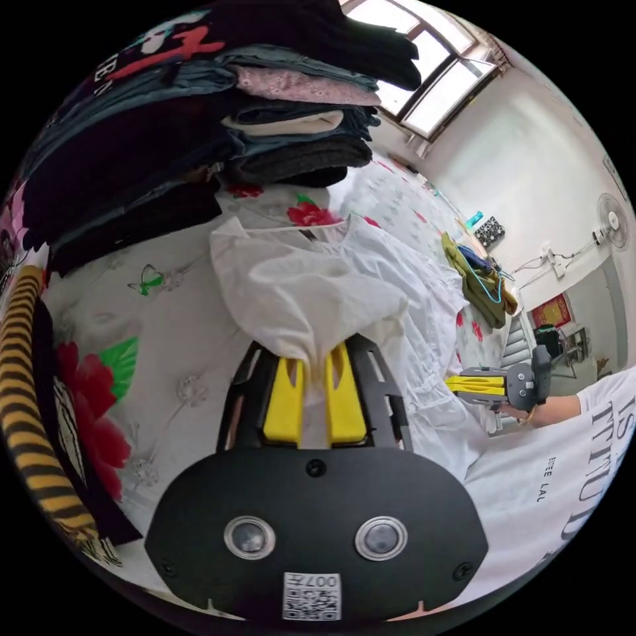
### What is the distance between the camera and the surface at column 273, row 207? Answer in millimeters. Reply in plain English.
361 mm from the camera.

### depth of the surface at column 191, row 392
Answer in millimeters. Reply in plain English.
Close to 177 mm.

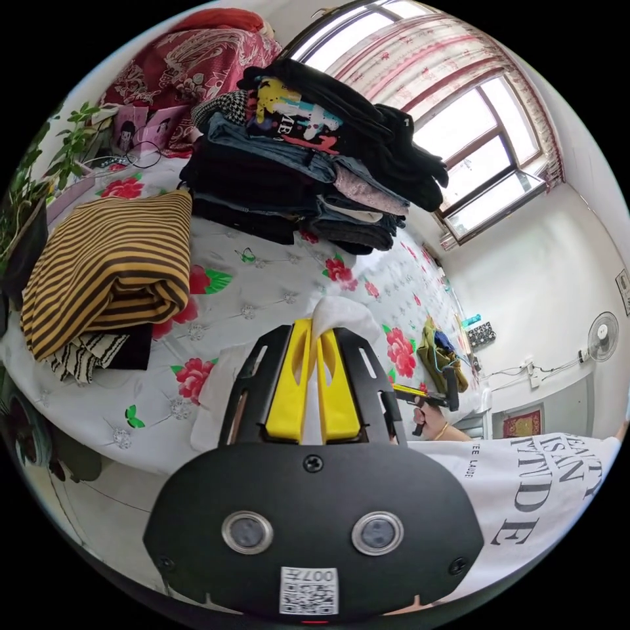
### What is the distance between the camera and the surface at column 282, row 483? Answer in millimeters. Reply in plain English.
40 mm from the camera.

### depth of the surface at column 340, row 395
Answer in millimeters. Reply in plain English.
Close to 74 mm.

